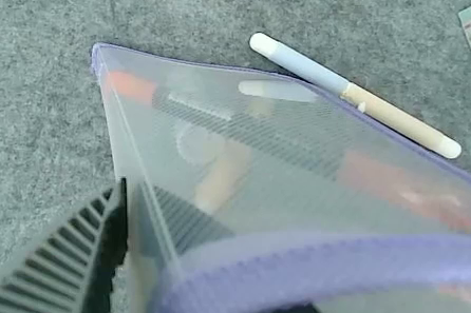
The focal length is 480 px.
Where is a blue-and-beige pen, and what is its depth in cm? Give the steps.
Location: (355, 96)
Edge pixels: (250, 37), (459, 154)
Span in pixels = √((459 - 250)² + (154 - 37)²) = 240 px
True span ≈ 14.1 cm
Depth = focal length · true span / span in pixels = 480 · 14.1 / 240 = 28.2 cm
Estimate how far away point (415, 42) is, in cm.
30.3
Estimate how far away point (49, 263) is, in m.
0.10
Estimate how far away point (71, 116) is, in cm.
26.9
